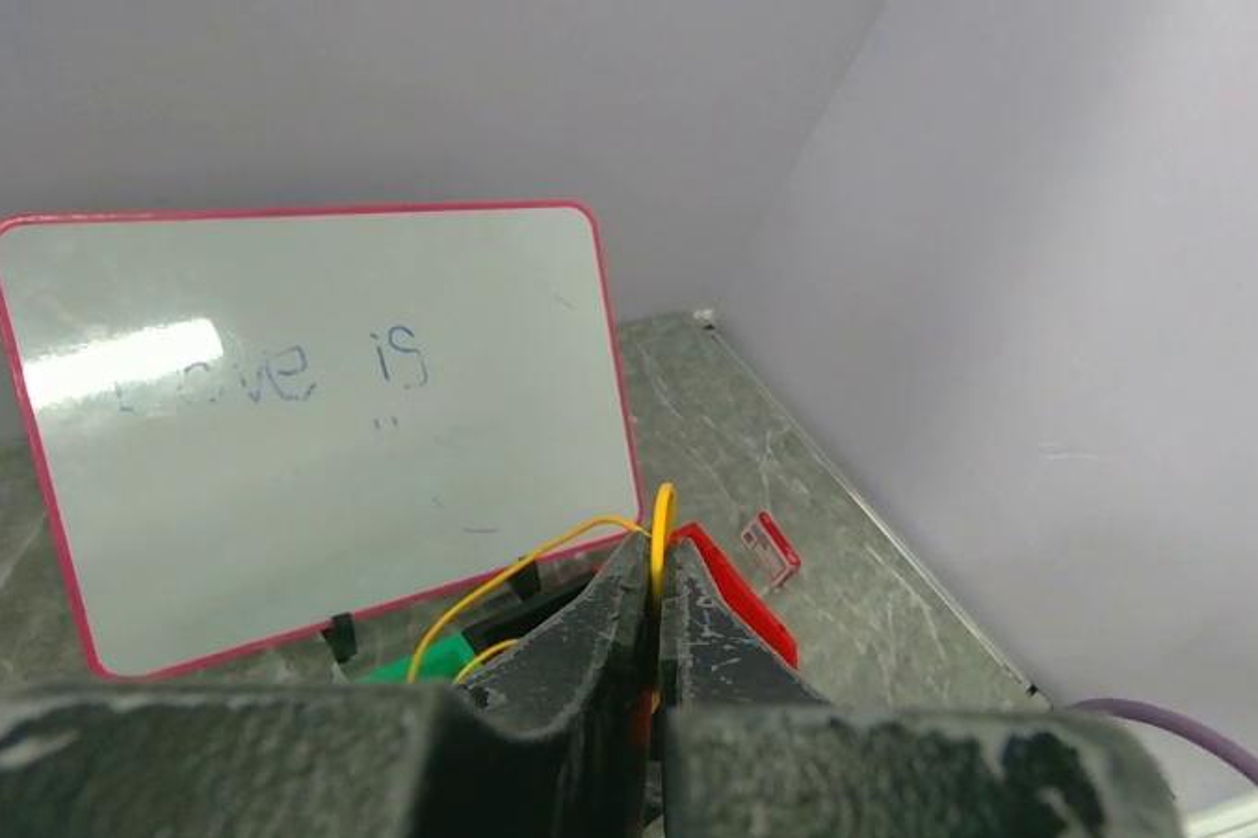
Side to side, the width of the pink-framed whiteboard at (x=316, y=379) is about 29.3 cm.
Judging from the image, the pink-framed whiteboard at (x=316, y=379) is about 41.3 cm long.
